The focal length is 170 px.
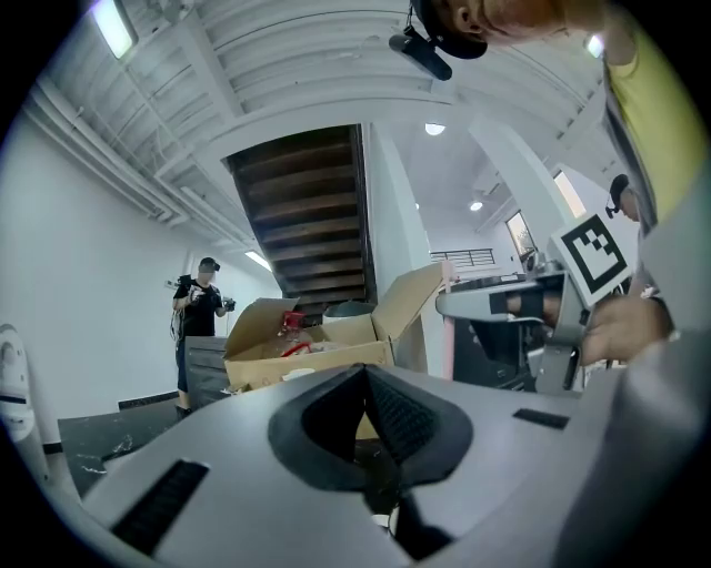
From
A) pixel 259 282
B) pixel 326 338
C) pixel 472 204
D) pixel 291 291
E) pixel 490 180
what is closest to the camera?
pixel 326 338

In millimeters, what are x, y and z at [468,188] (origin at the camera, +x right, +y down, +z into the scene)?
(3897, -3380, 4872)

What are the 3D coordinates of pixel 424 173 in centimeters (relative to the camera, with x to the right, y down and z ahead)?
(200.6, -331.4, 435.6)

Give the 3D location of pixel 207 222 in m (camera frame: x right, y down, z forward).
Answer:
(-2.168, -0.867, 1.842)

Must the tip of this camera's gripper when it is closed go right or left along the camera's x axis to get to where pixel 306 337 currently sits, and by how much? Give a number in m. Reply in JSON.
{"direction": "left", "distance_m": 0.256}

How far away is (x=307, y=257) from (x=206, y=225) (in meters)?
1.748

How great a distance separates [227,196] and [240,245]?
43.62 inches

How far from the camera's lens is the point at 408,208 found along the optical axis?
794 mm

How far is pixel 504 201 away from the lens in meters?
5.215

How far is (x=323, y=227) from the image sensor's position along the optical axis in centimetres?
183.7

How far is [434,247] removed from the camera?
695.9 cm

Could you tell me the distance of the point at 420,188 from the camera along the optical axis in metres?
4.945

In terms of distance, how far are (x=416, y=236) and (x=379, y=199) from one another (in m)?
0.720

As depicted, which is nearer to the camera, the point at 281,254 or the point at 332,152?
the point at 332,152

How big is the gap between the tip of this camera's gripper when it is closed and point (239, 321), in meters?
0.492

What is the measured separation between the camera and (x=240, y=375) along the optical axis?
40.5cm

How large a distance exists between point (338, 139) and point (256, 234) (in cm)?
135.4

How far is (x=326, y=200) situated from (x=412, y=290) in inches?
60.48

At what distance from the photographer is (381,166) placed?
1039 mm

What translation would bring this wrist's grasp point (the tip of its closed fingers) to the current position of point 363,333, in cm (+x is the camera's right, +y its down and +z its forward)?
(2.2, 23.6, 81.8)

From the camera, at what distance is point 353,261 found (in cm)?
222.5

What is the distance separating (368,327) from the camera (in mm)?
938

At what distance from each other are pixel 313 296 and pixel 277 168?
1844 millimetres

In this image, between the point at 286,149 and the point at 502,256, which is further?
the point at 502,256

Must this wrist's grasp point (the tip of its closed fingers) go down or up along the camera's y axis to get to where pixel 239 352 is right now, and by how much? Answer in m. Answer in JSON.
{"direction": "down", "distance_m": 0.206}

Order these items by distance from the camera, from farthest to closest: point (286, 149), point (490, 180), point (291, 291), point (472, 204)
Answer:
point (472, 204), point (490, 180), point (291, 291), point (286, 149)

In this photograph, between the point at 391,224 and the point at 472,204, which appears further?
the point at 472,204
